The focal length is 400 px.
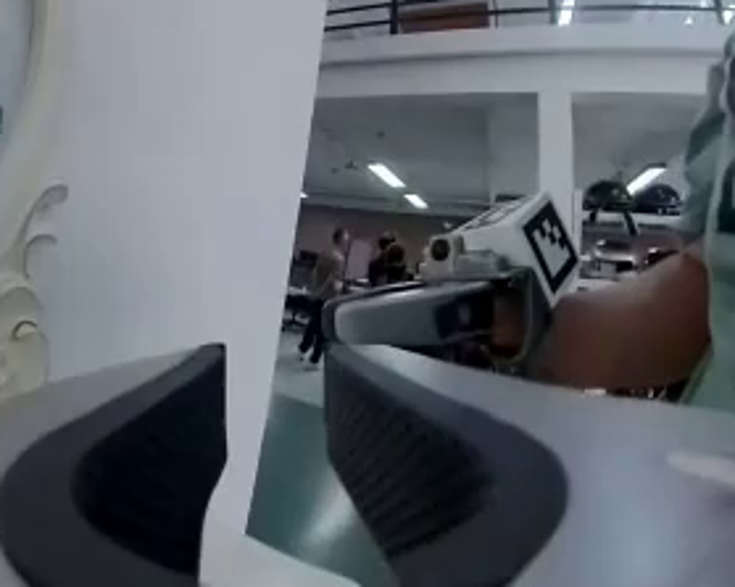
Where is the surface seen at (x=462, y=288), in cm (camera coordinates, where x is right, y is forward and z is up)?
(6.0, 26.5, 0.2)

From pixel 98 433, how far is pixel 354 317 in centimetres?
18.0

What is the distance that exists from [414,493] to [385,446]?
0.012 m

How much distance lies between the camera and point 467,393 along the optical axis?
8.9 cm

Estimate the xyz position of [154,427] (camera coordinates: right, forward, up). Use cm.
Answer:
(-4.3, 8.0, -3.1)

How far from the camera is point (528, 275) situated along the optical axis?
0.890ft

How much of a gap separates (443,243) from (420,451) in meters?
0.253

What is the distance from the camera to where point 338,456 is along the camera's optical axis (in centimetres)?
11.6

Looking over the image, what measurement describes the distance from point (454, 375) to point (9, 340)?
50.5cm

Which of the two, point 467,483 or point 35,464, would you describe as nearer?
point 35,464

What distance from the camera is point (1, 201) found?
310 millimetres

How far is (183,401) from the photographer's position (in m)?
0.089

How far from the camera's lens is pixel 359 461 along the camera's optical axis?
0.107 m

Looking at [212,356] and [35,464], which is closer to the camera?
[35,464]

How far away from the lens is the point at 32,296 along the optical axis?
15.21 inches

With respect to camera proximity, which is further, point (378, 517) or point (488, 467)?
point (378, 517)

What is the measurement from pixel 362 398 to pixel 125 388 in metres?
0.054

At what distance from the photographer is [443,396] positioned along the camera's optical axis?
0.088 m

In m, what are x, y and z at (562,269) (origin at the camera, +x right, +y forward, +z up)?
(0.141, 0.294, 0.011)

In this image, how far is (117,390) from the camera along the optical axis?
79 mm
